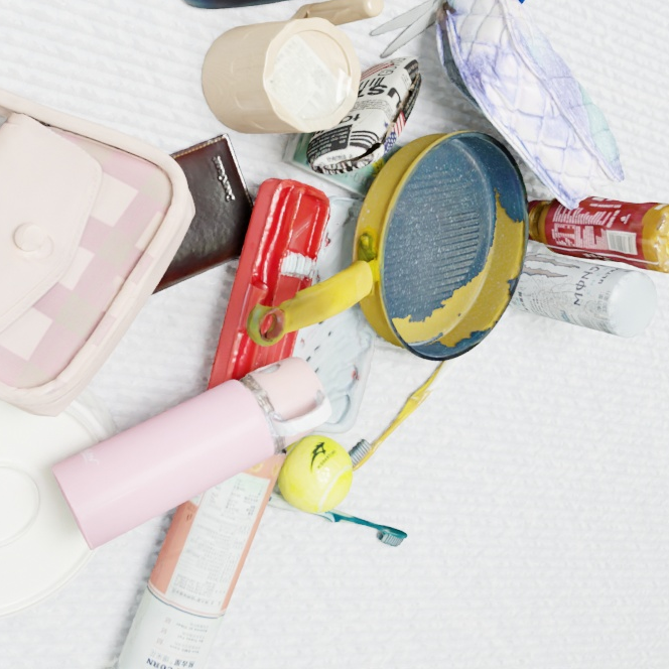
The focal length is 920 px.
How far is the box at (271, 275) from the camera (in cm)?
76.3
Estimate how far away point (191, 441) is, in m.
0.63
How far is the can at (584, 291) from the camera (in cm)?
83.7
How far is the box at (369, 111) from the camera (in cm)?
71.1
